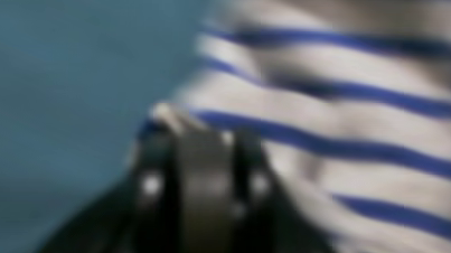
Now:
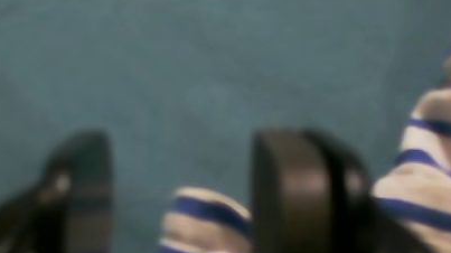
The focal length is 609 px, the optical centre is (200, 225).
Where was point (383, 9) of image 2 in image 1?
out of view
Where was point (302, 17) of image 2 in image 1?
out of view
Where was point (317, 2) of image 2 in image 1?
out of view
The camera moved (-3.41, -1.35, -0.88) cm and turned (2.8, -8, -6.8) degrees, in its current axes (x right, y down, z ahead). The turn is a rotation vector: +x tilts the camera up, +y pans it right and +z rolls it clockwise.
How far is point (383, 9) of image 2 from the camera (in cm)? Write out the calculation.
In image 1: out of view, so can't triangulate
Estimated depth ≈ 22.8 cm
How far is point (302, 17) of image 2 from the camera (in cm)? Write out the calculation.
In image 1: out of view, so can't triangulate
Estimated depth ≈ 22.9 cm
